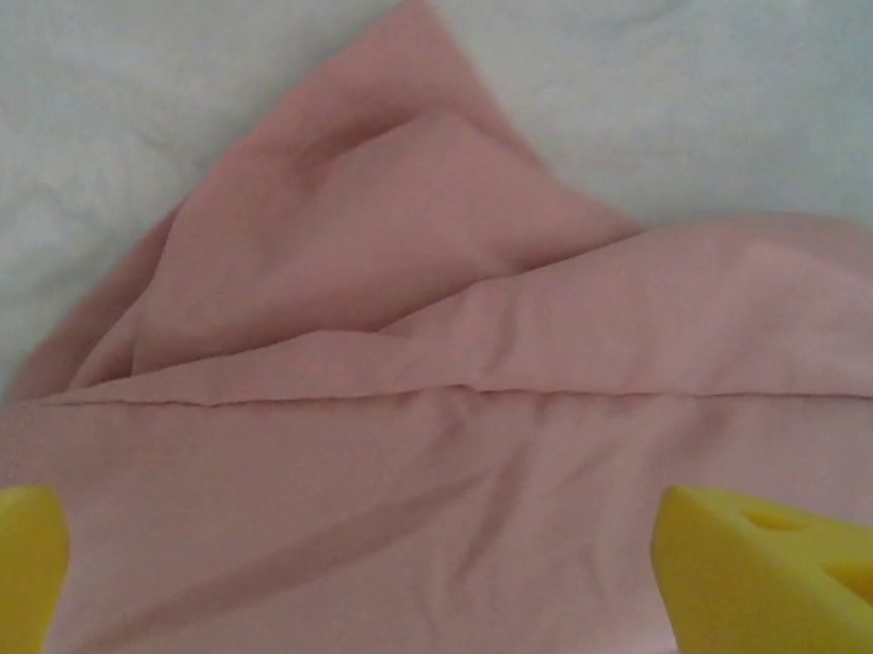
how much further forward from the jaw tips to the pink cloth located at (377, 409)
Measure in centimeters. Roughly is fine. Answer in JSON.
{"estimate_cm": 9}

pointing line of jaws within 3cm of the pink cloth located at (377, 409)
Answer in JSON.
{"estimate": false}

